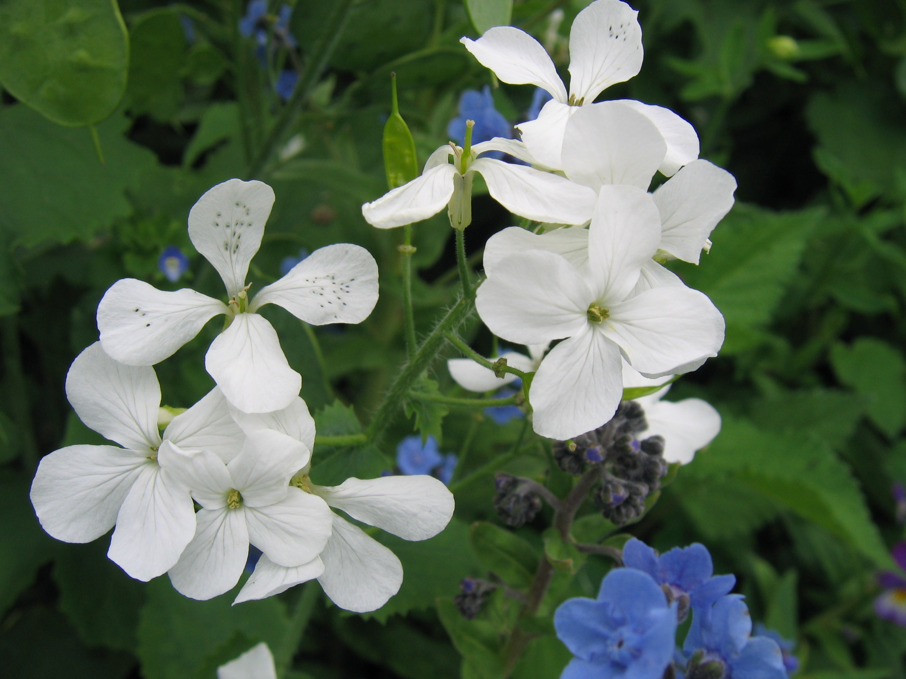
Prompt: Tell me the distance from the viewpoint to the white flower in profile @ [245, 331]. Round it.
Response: The white flower in profile @ [245, 331] lies at roughly 11 centimetres from the camera.

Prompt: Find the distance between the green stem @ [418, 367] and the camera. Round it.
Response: From the viewpoint of this photo, the green stem @ [418, 367] is 12 centimetres away.

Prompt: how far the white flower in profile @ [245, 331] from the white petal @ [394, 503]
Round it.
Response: Measured point to point, the white flower in profile @ [245, 331] and the white petal @ [394, 503] are 2 centimetres apart.

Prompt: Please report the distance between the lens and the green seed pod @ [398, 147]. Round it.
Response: The green seed pod @ [398, 147] lies at roughly 11 centimetres from the camera.

